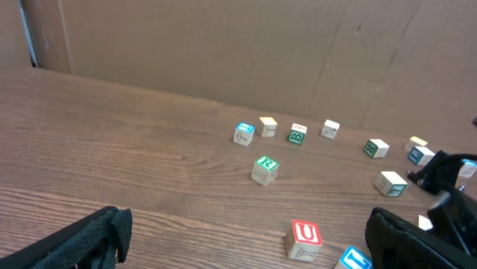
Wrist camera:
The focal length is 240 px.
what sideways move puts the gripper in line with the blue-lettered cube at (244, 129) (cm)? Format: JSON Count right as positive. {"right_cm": 0.9}
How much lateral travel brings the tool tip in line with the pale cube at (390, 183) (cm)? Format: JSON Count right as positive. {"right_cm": 24.6}
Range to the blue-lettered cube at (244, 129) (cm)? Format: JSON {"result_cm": 45.0}
